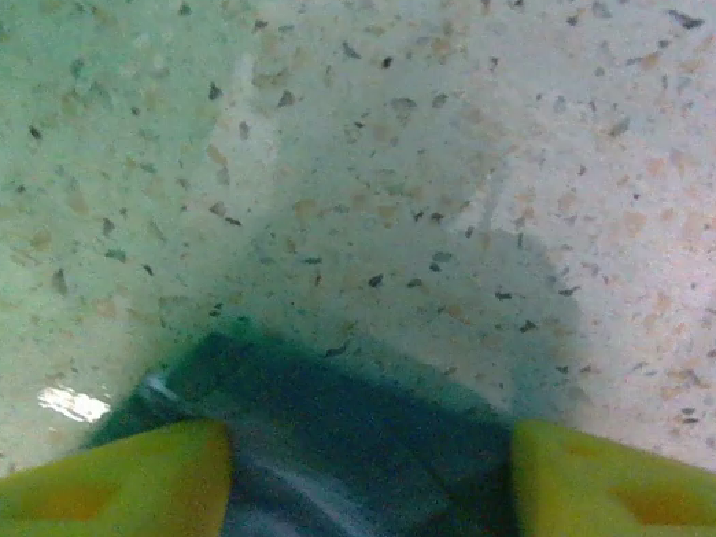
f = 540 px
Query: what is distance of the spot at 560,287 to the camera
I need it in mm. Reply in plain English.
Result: The distance from the camera to the spot at 560,287 is 86 mm.
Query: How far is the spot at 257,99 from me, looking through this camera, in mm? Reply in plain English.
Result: The spot at 257,99 has a depth from the camera of 76 mm.
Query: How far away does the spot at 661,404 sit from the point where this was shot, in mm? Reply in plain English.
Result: Measured from the camera, the spot at 661,404 is 93 mm away.
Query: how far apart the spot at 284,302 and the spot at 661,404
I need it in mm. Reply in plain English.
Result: A string stretched from the spot at 284,302 to the spot at 661,404 would measure 68 mm.
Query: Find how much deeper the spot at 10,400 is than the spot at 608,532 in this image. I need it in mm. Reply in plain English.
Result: Behind the spot at 608,532, at a greater camera distance, sits the spot at 10,400, by 29 mm.
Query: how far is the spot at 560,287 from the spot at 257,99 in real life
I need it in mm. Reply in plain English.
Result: A straight line from the spot at 257,99 to the spot at 560,287 would be 56 mm long.
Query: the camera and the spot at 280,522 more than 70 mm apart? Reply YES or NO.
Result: YES
